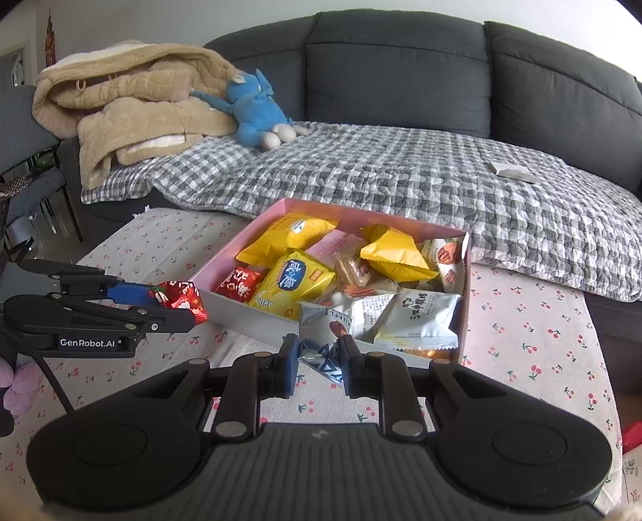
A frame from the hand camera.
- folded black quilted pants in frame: no
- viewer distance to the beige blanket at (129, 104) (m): 0.641
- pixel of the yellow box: not visible
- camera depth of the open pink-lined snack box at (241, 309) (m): 0.250
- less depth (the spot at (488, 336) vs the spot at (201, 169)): spot at (488, 336)
